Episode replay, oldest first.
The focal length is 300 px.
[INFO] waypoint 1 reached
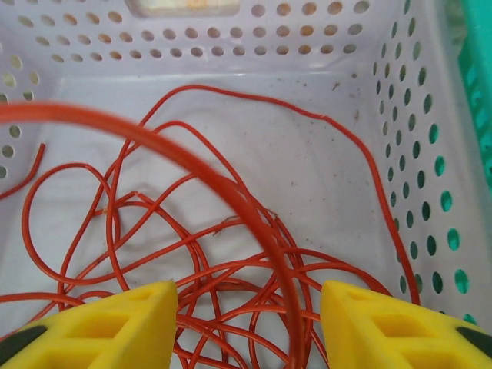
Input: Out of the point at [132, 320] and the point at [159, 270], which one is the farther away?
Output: I think the point at [159, 270].
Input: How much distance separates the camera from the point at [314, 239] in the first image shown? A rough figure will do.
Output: The depth is 17 centimetres.
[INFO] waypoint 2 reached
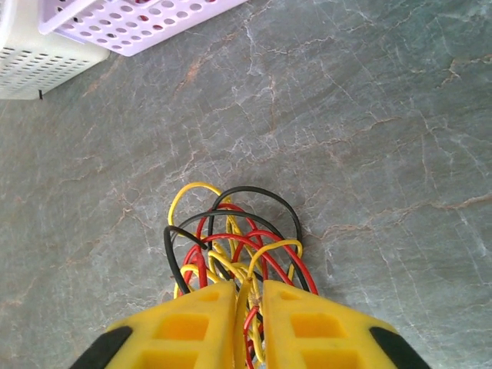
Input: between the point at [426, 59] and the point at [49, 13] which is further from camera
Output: Looks like the point at [49, 13].
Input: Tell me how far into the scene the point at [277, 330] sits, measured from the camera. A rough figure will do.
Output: Looks like 6 centimetres.
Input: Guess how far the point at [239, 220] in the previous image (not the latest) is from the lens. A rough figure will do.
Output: I'd estimate 18 centimetres.
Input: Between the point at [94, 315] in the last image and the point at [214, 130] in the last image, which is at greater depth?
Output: The point at [94, 315] in the last image lies farther out.
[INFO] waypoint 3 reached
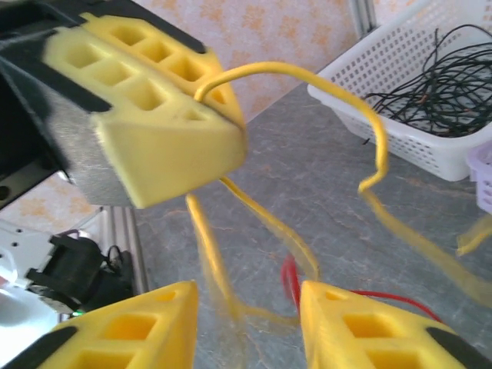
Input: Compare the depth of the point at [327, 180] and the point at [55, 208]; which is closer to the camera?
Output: The point at [327, 180] is the nearer one.
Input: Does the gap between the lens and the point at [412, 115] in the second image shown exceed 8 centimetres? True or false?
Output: True.
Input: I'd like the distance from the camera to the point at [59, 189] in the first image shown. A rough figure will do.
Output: The camera is 20 centimetres from the point at [59, 189] in the first image shown.
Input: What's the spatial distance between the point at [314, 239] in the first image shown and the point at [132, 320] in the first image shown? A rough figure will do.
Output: Best guess: 13 centimetres.
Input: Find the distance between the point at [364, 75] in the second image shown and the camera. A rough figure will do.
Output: It's about 18 centimetres away.
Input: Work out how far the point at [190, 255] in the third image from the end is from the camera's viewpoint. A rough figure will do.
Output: That's 18 centimetres.
